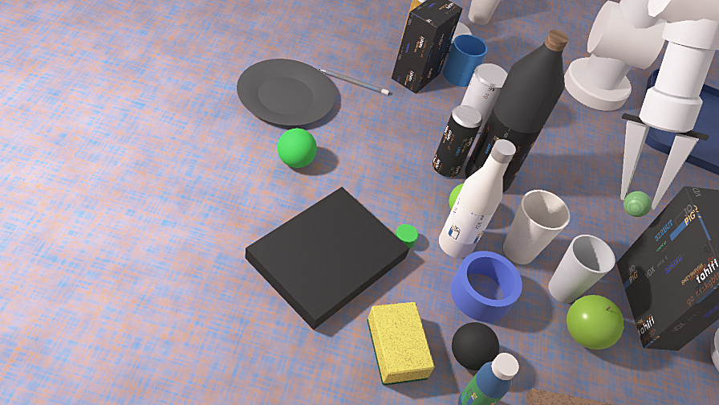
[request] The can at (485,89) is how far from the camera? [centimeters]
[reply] 114.1
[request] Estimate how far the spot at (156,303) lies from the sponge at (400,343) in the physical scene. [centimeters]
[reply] 34.4
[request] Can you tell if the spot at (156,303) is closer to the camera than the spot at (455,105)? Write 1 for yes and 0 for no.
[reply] 1
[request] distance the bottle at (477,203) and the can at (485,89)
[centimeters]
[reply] 30.5
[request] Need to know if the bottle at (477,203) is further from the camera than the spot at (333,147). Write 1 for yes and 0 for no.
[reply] 0
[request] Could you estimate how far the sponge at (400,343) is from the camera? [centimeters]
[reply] 86.7
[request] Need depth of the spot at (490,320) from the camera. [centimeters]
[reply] 95.7
